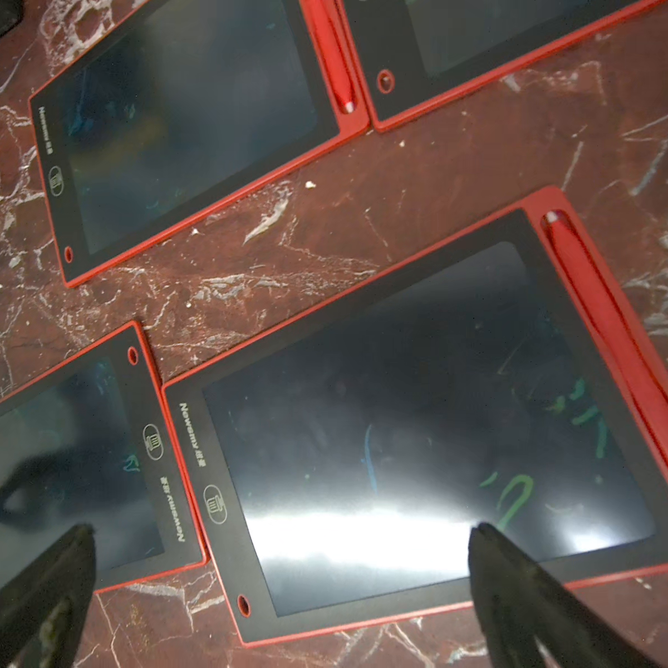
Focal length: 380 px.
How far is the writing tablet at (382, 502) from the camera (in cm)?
17.6
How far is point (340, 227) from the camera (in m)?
0.195
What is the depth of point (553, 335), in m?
0.157
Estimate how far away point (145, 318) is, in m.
0.243
